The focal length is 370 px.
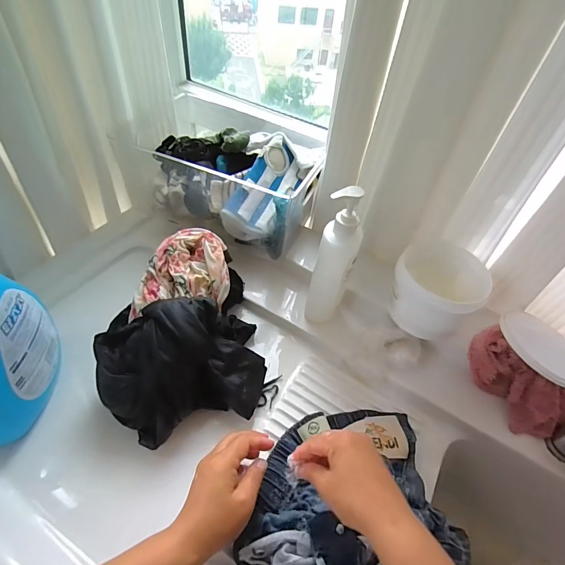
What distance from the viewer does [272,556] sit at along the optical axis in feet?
1.264

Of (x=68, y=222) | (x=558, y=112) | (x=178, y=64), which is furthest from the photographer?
(x=178, y=64)

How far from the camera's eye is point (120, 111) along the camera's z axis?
61.5cm

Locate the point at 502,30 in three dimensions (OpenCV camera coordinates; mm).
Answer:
(225, -258, 375)

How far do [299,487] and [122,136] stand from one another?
0.617 m

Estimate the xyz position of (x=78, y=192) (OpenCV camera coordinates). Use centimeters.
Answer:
(-36.4, -15.9, 65.3)

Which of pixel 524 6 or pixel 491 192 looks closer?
pixel 524 6

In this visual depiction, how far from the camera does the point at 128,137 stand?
0.648 m

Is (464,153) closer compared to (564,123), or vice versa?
(564,123)

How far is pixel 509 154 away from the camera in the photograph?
43.7 cm

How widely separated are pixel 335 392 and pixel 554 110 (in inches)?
16.95

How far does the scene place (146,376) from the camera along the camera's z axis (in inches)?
16.70

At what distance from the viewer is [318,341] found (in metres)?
0.600

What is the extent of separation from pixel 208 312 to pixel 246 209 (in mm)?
223

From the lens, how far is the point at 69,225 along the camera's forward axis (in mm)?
664

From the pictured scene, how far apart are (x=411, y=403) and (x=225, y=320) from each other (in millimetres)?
302

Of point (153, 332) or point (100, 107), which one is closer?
point (153, 332)

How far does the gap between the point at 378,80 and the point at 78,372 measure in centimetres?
57.3

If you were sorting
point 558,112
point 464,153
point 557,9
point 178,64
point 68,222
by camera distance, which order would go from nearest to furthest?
1. point 557,9
2. point 558,112
3. point 464,153
4. point 68,222
5. point 178,64

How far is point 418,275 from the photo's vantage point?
605 mm

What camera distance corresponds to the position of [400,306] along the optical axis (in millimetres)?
552

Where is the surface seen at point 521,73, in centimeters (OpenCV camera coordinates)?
(25.2, -22.1, 38.7)

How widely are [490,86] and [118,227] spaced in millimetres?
681
